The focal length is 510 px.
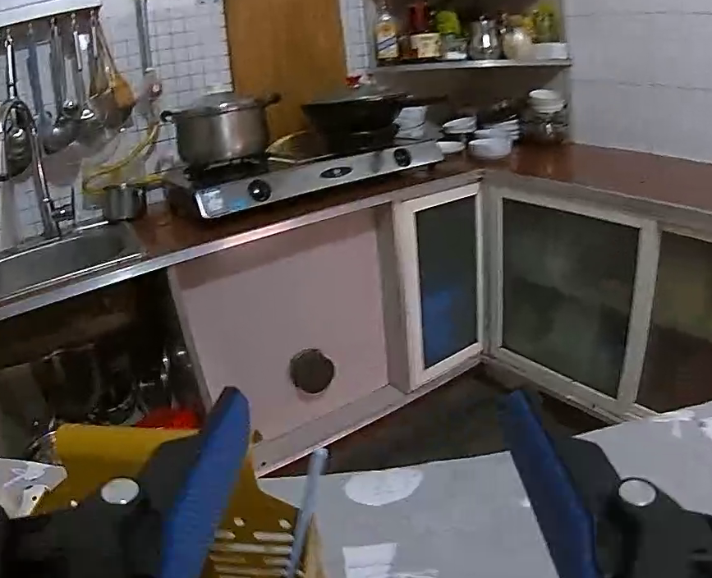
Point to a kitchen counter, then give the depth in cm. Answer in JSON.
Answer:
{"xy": [660, 189], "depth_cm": 106.8}

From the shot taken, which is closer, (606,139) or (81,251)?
(81,251)

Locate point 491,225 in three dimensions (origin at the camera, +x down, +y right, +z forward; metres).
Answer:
(-0.185, 0.398, 1.447)

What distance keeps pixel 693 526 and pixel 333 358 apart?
132.6 centimetres

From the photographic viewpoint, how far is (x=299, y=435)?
136.4 cm

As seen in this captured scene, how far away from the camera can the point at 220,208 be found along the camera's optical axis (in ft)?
3.52

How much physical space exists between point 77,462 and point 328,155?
1.18 meters

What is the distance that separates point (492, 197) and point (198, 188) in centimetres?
81.7

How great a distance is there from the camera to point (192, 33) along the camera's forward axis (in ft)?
4.50

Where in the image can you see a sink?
[44, 271]

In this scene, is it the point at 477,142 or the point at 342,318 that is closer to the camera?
the point at 342,318

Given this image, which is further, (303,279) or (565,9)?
(565,9)

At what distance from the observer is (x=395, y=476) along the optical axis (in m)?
0.38

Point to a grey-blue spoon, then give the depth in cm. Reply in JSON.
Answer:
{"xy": [303, 529], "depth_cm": 20.3}

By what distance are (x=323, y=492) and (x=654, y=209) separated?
39.00 inches

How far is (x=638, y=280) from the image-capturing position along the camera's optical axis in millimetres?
1089

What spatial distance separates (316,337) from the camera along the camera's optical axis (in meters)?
1.32

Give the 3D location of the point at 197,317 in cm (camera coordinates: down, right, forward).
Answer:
(6.5, -35.2, 108.9)

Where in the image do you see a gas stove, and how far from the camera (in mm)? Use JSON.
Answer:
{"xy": [307, 181], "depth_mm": 1186}

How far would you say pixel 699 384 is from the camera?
105.8 centimetres

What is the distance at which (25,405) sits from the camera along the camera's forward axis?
133.2 cm

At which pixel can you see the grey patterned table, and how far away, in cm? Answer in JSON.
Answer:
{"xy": [496, 550], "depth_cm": 30.2}
